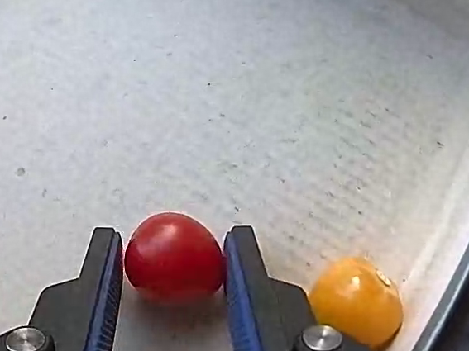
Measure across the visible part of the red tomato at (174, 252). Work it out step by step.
Real size ≈ 2.2 cm
Endpoints: (174, 212), (174, 301)
Size in the image = 301 − 212 = 89 px
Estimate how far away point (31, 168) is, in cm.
14.7
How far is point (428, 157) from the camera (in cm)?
13.3
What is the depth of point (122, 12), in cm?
16.3
